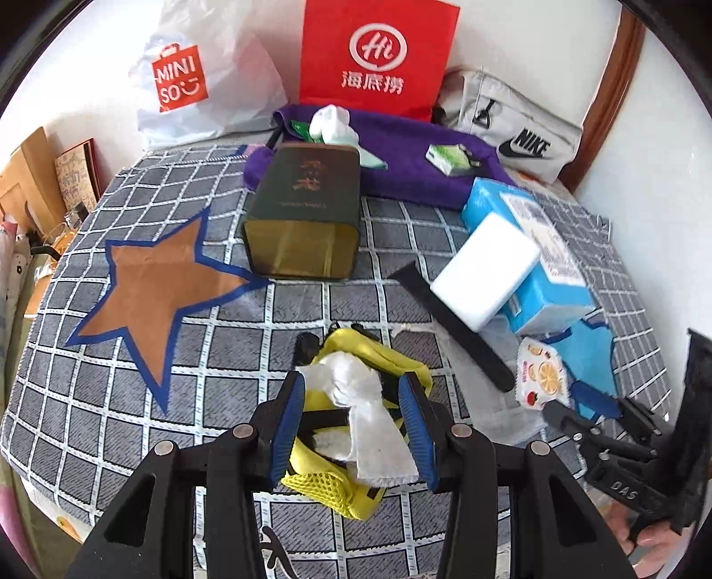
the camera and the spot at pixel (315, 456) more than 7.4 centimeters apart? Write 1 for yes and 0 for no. 1
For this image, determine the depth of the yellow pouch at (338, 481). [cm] 11.8 centimeters
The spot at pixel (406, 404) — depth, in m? 0.101 meters
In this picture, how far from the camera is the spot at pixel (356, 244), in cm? 18.2 centimeters
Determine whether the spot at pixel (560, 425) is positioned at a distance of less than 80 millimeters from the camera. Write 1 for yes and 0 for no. 0
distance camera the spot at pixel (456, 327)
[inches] 8.1 inches
